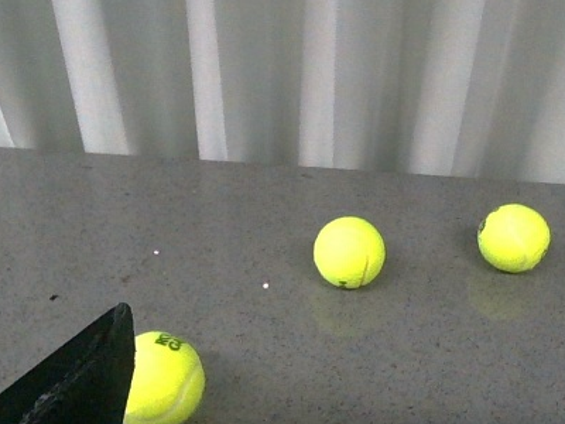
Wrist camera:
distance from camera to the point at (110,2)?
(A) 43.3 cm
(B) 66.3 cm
B
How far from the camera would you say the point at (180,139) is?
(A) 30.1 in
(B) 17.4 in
A
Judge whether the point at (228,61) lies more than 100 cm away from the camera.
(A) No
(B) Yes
A
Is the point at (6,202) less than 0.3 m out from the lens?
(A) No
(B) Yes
A
